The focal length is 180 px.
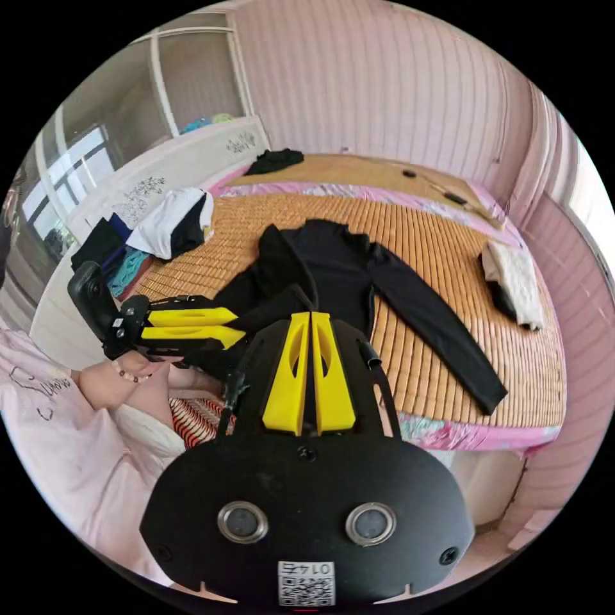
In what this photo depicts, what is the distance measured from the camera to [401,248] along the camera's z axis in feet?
2.11

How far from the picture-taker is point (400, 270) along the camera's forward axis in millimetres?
558

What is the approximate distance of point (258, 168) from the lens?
1.34 meters

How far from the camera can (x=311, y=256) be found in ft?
2.06

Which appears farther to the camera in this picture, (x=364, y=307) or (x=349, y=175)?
(x=349, y=175)

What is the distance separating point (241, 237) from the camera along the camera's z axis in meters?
0.76

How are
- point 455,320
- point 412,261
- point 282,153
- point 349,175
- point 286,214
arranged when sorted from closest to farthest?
point 455,320 < point 412,261 < point 286,214 < point 349,175 < point 282,153

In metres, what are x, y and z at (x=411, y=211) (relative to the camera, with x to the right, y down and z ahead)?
(0.567, -0.558, 0.796)

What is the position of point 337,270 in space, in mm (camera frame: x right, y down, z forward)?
(96, -142, 583)

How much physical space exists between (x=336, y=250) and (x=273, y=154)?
1.66 metres

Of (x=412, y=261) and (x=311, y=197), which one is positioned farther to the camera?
(x=311, y=197)

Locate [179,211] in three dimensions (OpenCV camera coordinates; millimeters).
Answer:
(-618, -483, 639)

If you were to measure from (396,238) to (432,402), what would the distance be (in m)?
0.64

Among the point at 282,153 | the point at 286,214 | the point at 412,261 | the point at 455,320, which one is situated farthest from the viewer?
the point at 282,153

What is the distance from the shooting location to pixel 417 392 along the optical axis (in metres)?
0.38

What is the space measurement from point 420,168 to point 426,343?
1.92m

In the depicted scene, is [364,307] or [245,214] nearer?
[364,307]

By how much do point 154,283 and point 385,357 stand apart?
1042 mm

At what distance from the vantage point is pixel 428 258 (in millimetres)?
606

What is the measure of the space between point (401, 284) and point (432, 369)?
10.89 inches

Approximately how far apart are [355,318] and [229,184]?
1673 mm

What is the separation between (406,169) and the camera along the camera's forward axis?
1194mm

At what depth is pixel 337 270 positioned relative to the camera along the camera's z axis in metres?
0.58
